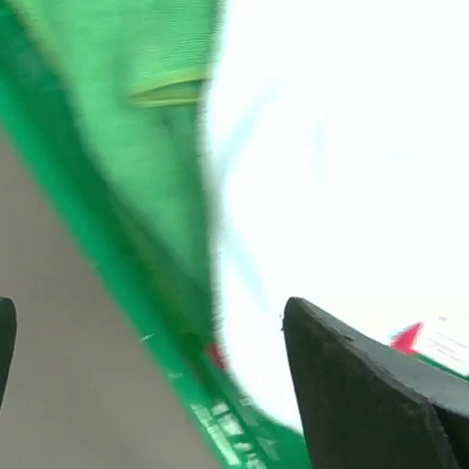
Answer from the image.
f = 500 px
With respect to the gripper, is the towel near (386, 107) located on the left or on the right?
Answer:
right
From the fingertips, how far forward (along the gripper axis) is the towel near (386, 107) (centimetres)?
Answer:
8.4
